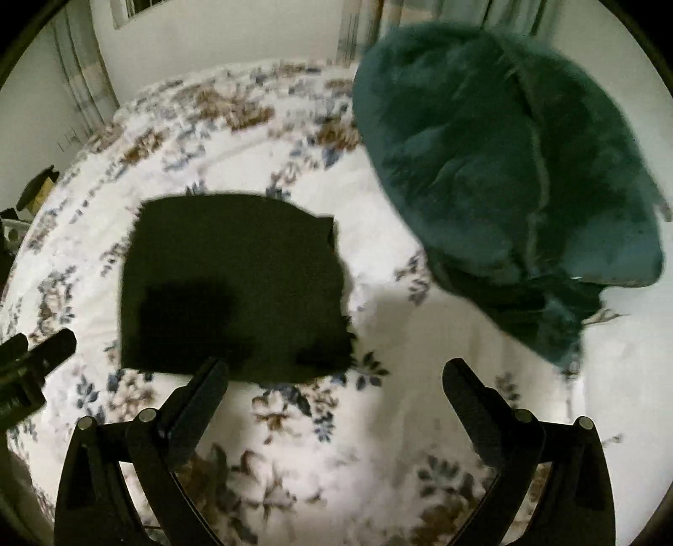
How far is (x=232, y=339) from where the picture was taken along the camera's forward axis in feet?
1.070

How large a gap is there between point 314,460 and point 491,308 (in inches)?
15.58

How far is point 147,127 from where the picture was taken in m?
0.632

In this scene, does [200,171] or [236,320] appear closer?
[236,320]

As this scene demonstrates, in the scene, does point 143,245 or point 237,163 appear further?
point 237,163

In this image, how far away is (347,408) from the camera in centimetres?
35.2

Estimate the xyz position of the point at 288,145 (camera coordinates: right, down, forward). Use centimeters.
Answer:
(-10.8, -34.1, 56.5)

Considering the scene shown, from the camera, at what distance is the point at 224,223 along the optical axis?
39.3 cm

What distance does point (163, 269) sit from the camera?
0.337m

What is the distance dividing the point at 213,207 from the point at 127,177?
1.428 feet

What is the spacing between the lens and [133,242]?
1.139ft

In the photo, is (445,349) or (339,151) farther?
(339,151)

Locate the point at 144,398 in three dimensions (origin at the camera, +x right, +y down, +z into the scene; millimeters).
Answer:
(-306, 184, 313)

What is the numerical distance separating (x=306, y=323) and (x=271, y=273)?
89 mm

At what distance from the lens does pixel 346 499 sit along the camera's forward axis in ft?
0.957

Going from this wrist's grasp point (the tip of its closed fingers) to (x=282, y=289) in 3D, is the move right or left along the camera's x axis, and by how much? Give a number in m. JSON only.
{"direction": "left", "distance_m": 0.074}

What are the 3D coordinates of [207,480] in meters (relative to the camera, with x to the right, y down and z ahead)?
(-0.195, 0.305, 0.287)

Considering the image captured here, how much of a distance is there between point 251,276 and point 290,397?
188mm

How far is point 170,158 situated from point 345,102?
1.817ft

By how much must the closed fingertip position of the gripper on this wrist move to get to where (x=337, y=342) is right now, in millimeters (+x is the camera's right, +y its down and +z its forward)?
(5, 44, 238)

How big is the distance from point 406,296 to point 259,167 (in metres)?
0.417

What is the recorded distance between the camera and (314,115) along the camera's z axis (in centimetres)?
63.2

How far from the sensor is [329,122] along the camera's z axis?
2.024 ft

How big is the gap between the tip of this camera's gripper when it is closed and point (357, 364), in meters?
0.262

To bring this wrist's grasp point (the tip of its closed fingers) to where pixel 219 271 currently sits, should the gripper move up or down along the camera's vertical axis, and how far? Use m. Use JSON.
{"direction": "up", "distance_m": 0.056}
